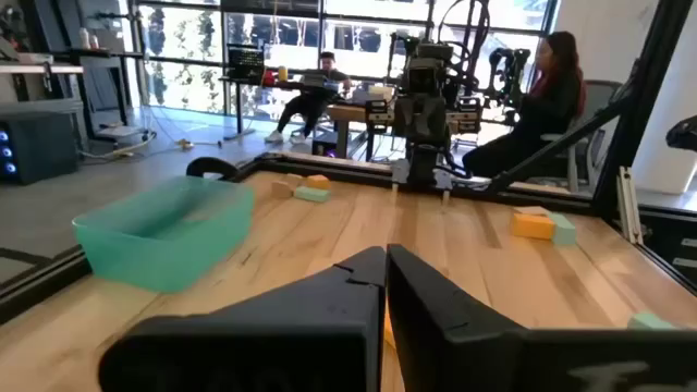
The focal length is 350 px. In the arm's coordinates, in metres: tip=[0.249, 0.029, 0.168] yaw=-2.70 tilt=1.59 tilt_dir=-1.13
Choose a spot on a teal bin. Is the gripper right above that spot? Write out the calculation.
Teal bin: at (178, 249)
Going straight down, the gripper lands: below the picture
Offset right in the picture ≈ -0.173 m
Offset up in the picture ≈ 0.218 m
Picture right, in the arm's axes = (cos(yaw), sin(yaw)) = (cos(-2.70), sin(-2.70)) = (-0.904, -0.427)
Picture up, in the arm's axes = (-sin(yaw), cos(yaw)) = (0.427, -0.904)
Move = offset right · picture right + offset up · picture up = -0.173 · (-0.904, -0.427) + 0.218 · (0.427, -0.904) = (0.249, -0.123) m
Goal = tip + move = (0.249, 0.029) + (0.249, -0.123) = (0.498, -0.094) m
Distance to move = √(0.249² + (-0.123)²) = 0.278 m
Lined up (within 0.02 m)? 0.278 ≥ 0.02, so no
